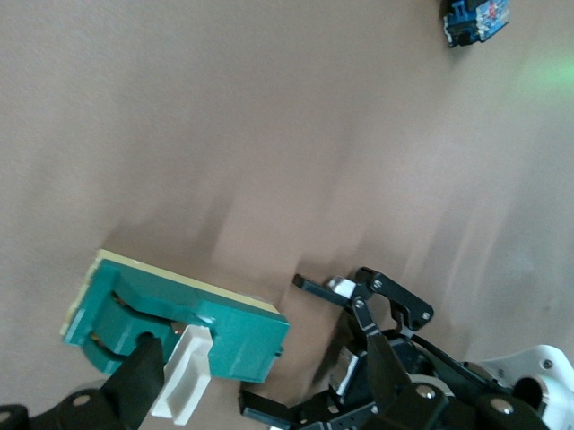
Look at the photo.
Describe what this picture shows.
Black and white gripper parts reach in from the bottom over a plain beige surface, with a teal object with a cream edge at the lower left and a small blue object partly cut off at the top right.

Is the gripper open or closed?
It looks open.

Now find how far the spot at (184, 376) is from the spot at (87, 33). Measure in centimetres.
About 16.7 cm.

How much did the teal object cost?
The photo doesn't show what the teal object cost, so I can't tell.

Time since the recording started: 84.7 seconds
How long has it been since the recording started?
It has been 84.7 seconds since the recording started.

